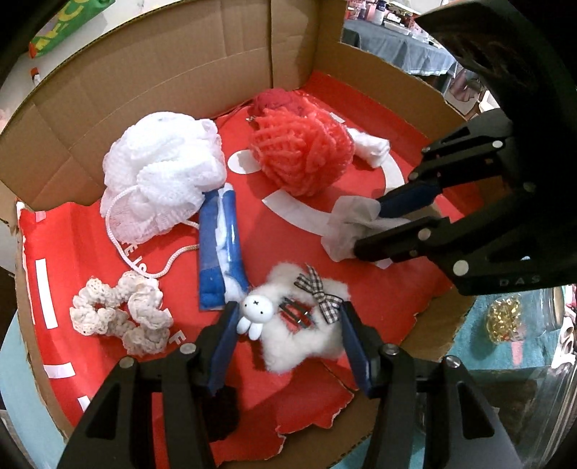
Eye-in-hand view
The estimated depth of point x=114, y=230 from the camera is 11 cm.
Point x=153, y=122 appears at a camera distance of 10 cm.
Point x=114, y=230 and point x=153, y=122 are 7 cm apart.
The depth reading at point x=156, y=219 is 11 cm.
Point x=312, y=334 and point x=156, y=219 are 11 cm apart.
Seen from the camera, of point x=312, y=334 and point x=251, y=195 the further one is point x=251, y=195.
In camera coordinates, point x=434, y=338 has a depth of 10 cm.
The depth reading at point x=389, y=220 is 13 cm.
